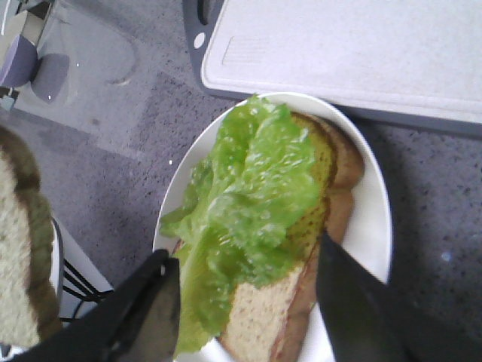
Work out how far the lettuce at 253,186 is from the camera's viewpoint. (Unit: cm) 19.3 cm
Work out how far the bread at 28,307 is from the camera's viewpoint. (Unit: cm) 20.6 cm
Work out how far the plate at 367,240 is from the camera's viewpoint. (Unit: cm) 17.9 cm
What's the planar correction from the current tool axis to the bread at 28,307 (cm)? Left 11.9 cm, down 7.1 cm
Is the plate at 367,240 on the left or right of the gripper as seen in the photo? Right
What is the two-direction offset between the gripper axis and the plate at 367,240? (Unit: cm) Right 5.8 cm, down 2.3 cm
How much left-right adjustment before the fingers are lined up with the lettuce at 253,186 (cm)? Right 0.4 cm
